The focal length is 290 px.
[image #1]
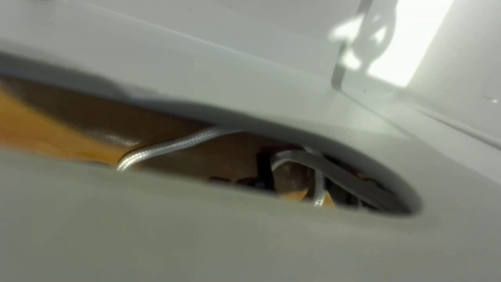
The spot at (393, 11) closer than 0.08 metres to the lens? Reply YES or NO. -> NO.
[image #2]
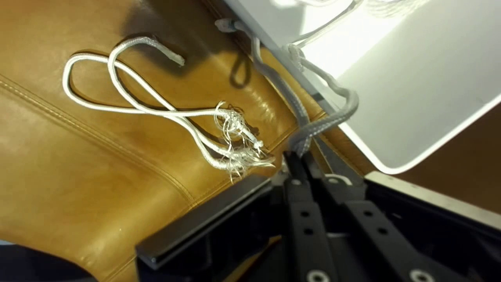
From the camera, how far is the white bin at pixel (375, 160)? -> Approx. 0.241 metres.
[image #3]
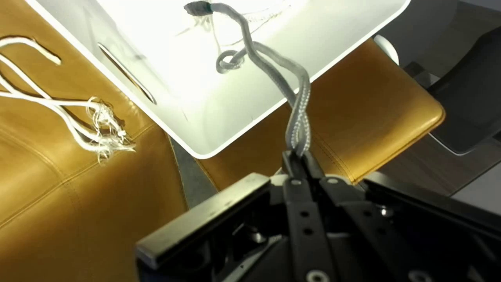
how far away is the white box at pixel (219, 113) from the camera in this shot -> Approx. 0.444 metres.
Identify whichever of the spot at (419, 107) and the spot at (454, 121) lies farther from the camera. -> The spot at (454, 121).
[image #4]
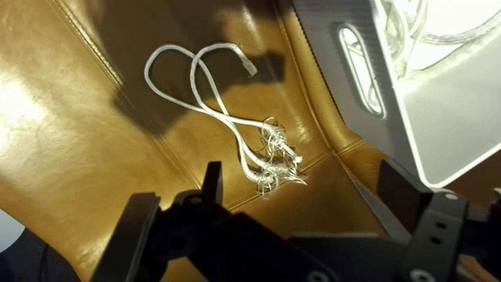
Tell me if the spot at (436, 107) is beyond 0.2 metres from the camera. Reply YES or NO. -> YES.
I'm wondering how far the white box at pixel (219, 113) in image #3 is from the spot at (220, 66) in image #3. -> Approx. 0.097 metres.
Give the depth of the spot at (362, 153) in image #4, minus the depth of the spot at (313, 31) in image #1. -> 0.287 metres.
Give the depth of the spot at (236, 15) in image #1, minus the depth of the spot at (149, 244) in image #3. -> 0.056 metres.
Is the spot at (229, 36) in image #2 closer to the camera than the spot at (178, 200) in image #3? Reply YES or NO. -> YES.
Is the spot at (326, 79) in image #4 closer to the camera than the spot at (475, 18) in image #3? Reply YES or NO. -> YES.
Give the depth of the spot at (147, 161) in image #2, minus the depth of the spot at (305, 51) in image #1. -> 0.239 metres.
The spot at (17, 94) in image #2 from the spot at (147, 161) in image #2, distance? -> Approx. 0.159 metres.
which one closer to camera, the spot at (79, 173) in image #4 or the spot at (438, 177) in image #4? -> The spot at (438, 177) in image #4.
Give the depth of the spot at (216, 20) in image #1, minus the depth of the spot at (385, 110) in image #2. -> -0.154 metres.
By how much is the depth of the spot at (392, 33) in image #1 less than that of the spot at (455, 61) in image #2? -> 0.114 metres.
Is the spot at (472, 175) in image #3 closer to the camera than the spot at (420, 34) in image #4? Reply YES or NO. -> NO.
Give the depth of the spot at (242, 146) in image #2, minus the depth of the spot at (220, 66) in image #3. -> -0.103 metres.
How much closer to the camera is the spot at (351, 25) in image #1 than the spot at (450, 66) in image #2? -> 0.120 metres.
